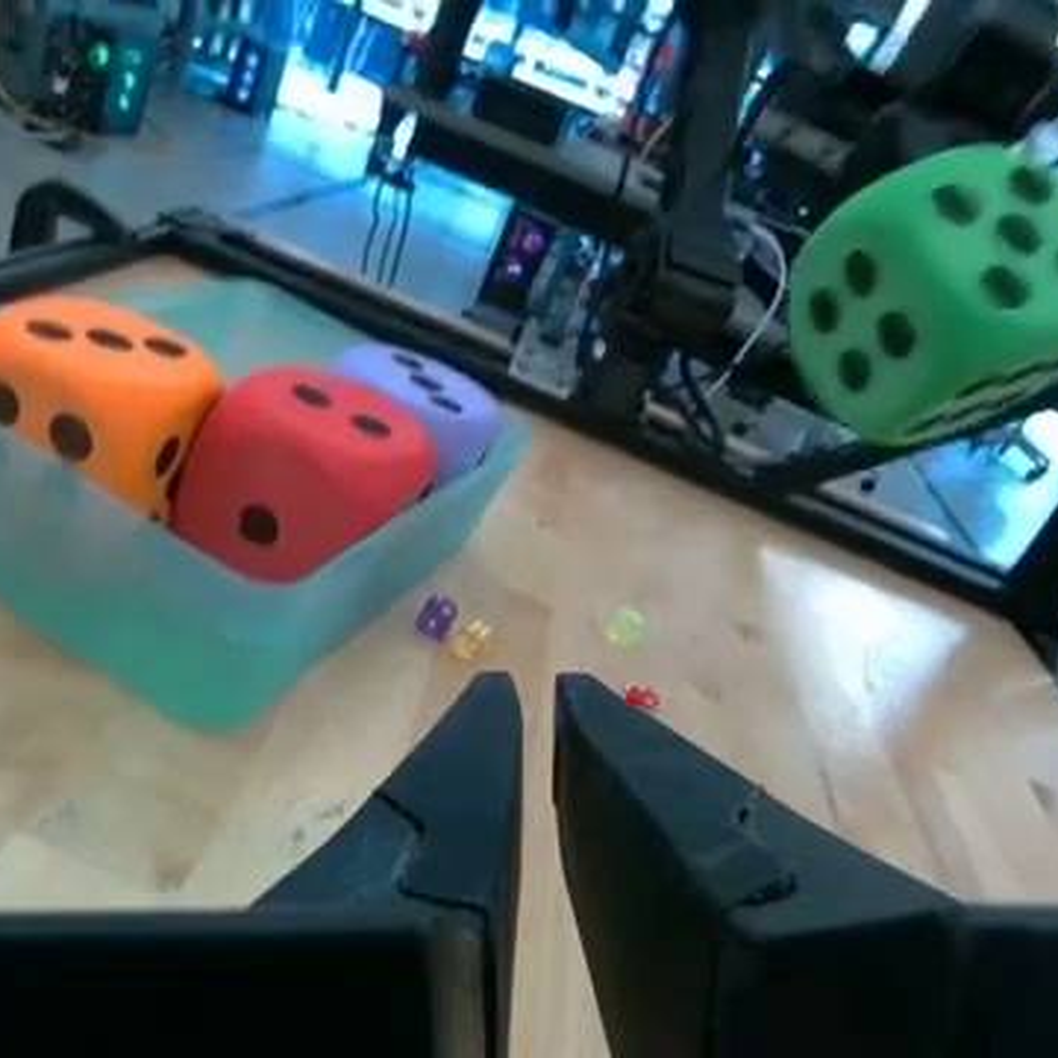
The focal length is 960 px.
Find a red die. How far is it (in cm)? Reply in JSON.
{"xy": [310, 465], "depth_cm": 34.2}
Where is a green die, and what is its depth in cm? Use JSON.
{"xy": [956, 268], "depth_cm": 21.9}
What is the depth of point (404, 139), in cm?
117.1
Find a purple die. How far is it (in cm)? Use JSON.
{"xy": [459, 415], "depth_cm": 42.5}
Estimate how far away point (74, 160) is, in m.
4.106
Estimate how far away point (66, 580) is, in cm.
31.1
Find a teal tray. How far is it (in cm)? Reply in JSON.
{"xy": [207, 636], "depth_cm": 30.0}
